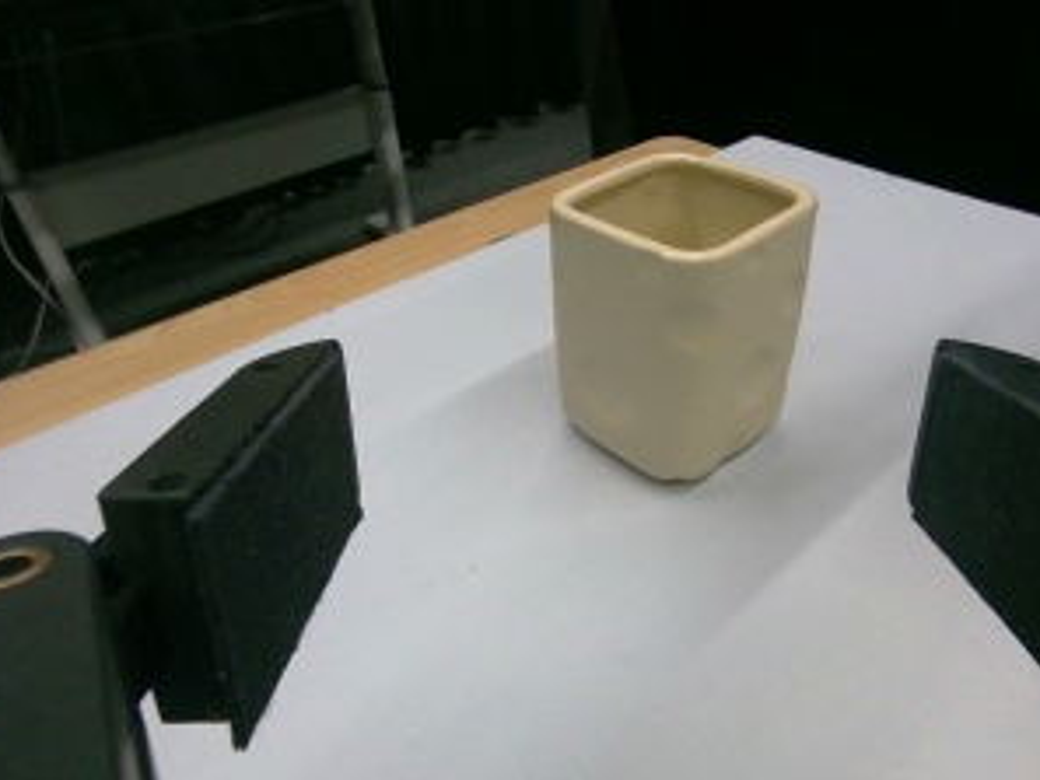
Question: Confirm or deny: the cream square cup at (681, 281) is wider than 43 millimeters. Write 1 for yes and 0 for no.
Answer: 1

